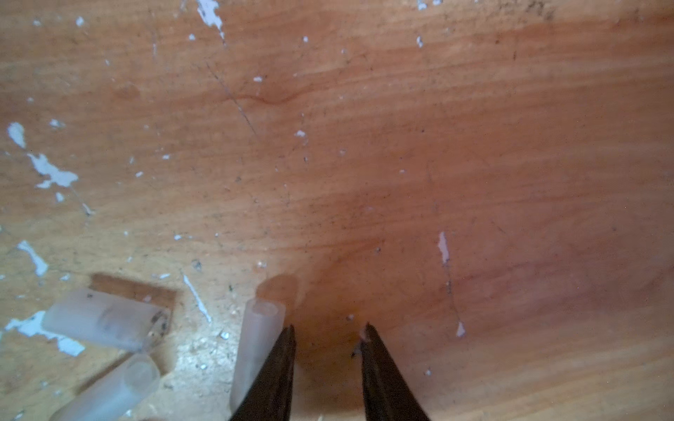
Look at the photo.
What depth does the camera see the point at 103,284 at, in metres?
0.097 m
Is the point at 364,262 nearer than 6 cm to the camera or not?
nope
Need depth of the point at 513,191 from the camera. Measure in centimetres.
10.0 cm
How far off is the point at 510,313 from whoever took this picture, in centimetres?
10.1 cm
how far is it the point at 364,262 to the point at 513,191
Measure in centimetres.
6.9 cm
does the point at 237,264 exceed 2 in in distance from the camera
yep
